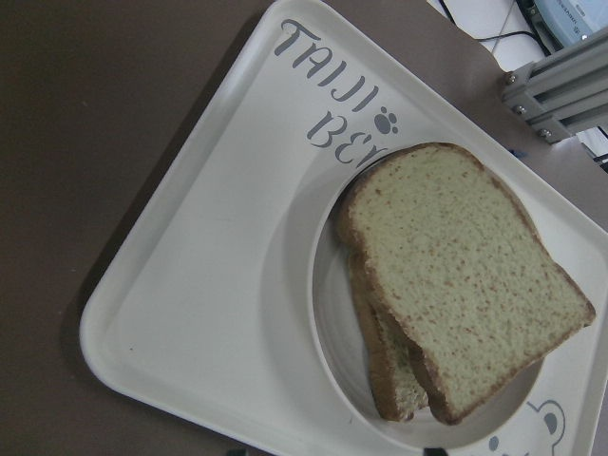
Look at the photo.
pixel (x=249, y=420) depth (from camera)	25 centimetres
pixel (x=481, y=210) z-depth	27 centimetres
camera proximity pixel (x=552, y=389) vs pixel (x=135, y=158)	pixel (x=135, y=158)
